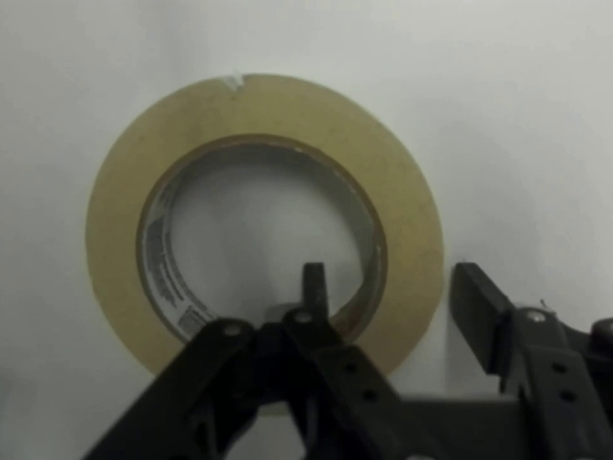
the spot at pixel [59, 318]-the white masking tape seen at [111, 236] closer to camera - The white masking tape seen at [111, 236].
farther one between the spot at pixel [608, 55] and the spot at pixel [216, 349] - The spot at pixel [608, 55].
sensor-to-spot at pixel [284, 110] distance - 127 millimeters.
camera depth of the spot at pixel [286, 223] - 161 millimeters.
the spot at pixel [21, 84] distance to camera - 156 millimeters.
